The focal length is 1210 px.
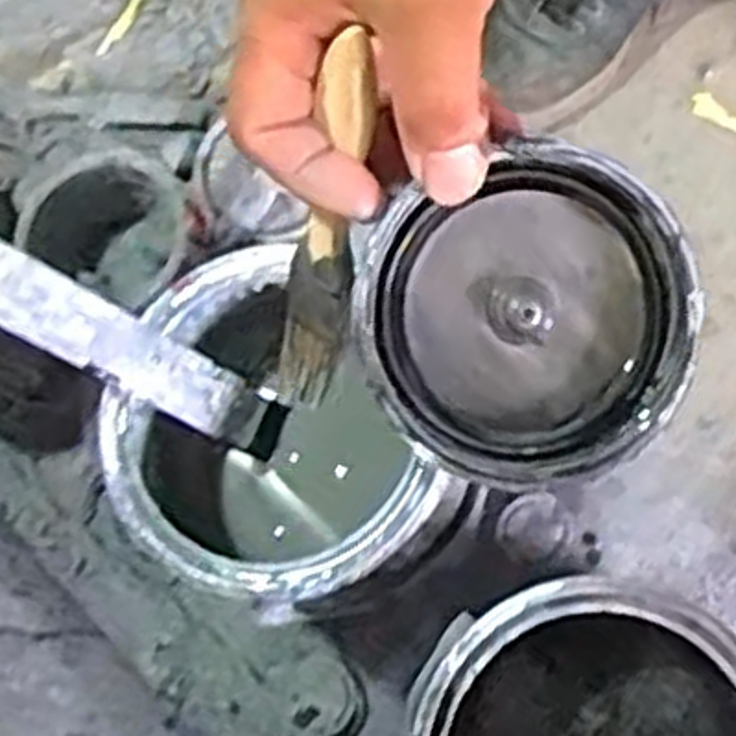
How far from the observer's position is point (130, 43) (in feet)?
2.837

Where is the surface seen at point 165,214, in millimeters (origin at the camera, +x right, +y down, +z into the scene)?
(-117, -91, 718)

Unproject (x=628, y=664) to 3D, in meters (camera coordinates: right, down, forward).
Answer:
(0.134, 0.151, 0.628)

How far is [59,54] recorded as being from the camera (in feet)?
2.848

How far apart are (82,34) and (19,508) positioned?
336mm

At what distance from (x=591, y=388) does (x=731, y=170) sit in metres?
0.461

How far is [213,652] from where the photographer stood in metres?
0.755

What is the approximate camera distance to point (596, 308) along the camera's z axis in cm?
36.6

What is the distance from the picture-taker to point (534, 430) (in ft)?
1.188

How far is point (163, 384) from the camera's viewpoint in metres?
0.601

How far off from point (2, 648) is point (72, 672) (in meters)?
0.057

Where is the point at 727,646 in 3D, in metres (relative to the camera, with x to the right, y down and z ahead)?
(0.157, 0.121, 0.530)

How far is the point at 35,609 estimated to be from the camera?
707 mm

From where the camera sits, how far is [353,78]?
1.049 feet

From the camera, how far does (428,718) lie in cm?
54.1

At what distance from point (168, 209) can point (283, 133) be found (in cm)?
38.6

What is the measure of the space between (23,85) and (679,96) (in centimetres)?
45.6

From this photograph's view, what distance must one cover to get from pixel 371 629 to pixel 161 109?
375 mm
